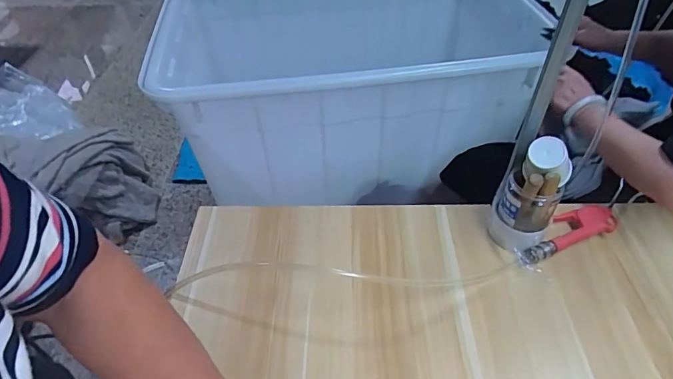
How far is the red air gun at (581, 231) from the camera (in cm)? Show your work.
Edge pixels: (519, 256), (614, 216)
True size ≈ 16.0 cm
Apparent size = √((614 − 519)² + (256 − 216)²) = 103 px
Focal length ≈ 440 px
Distance = focal length × true size ÷ apparent size = 440 × 16.0 ÷ 103 = 68.3 cm
